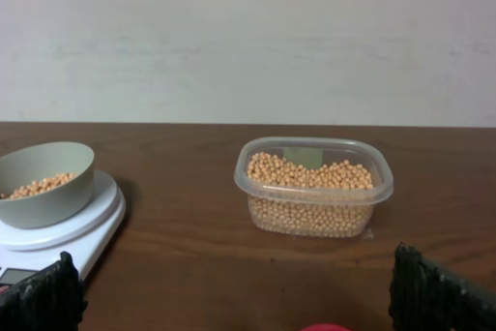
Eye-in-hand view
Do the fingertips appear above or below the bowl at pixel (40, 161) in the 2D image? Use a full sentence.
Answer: In the 2D image, the fingertips are below the bowl at pixel (40, 161).
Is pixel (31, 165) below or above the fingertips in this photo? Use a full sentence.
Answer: Pixel (31, 165) appears above the fingertips in the photo.
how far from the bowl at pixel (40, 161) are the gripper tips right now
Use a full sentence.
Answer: The gap between the jaw tips and the bowl at pixel (40, 161) is about 0.365 m.
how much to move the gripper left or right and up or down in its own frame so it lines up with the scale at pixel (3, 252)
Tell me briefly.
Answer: Move 0.231 m left and 0.134 m down.
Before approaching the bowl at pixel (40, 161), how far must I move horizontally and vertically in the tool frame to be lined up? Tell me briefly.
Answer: You'd move 0.230 m left and 0.073 m down.
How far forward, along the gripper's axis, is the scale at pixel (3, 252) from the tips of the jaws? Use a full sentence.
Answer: The forward offset of the scale at pixel (3, 252) from the gripper's fingertips along the tool axis is 0.180 m.
